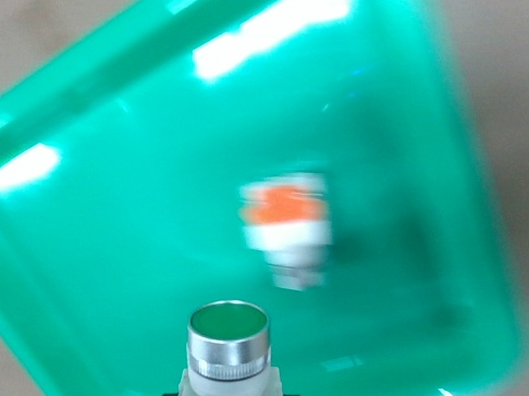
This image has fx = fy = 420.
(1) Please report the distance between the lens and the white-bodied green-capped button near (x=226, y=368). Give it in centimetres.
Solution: It's about 12.8 centimetres away.
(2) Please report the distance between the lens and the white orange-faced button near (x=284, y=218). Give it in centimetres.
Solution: It's about 23.1 centimetres away.
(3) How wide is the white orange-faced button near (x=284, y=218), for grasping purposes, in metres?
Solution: 0.052 metres wide.
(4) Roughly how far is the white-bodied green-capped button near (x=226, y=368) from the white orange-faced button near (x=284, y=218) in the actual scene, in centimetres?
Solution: It's about 11.9 centimetres.
